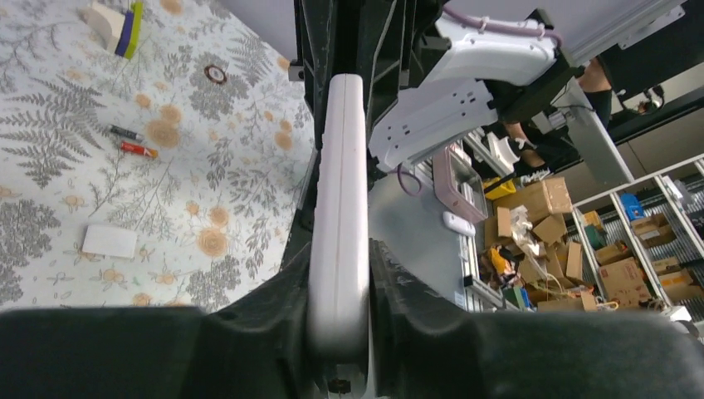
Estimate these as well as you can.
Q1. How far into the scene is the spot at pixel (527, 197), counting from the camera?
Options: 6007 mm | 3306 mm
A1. 3306 mm

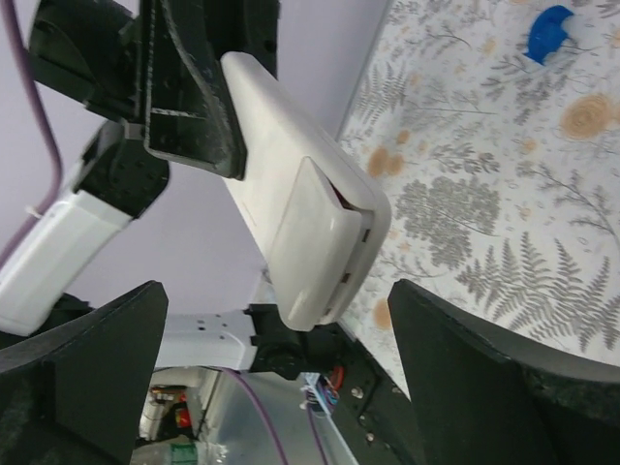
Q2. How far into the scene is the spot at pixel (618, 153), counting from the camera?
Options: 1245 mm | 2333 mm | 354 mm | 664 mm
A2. 354 mm

